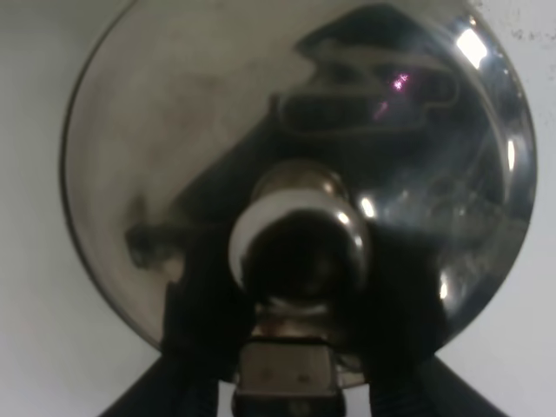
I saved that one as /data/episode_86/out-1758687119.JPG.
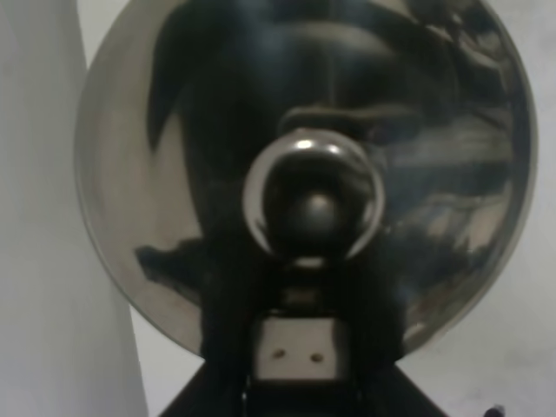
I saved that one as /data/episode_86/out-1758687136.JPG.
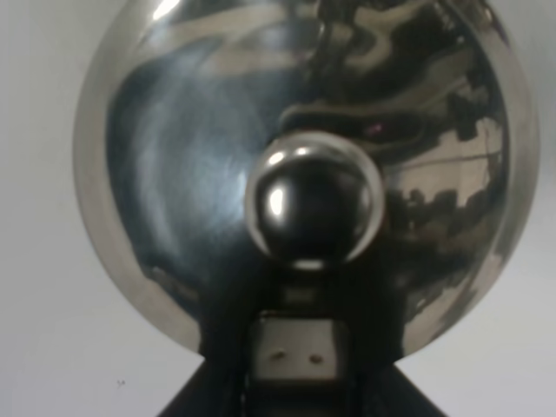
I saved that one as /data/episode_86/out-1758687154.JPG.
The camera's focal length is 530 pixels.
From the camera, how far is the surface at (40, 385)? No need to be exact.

Somewhere near 30 centimetres.

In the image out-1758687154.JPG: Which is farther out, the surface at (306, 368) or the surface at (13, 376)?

The surface at (13, 376) is the more distant one.

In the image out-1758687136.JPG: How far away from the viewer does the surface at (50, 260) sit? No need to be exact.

35 centimetres or so.

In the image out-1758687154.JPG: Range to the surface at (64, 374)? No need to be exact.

The camera is 30 centimetres from the surface at (64, 374).

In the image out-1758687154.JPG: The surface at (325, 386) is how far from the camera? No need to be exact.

I'd say 9 centimetres.

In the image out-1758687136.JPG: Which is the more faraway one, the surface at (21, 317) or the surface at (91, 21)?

That would be the surface at (21, 317).

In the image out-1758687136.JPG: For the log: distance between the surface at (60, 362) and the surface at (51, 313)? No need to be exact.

Roughly 4 centimetres in a straight line.

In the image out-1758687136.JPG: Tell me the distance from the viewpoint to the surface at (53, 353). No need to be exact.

Roughly 36 centimetres.

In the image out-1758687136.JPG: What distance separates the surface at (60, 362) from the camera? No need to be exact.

36 centimetres from the camera.

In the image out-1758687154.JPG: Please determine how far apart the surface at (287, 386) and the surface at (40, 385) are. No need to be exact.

roughly 26 centimetres

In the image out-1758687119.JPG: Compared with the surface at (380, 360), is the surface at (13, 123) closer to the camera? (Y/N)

N.

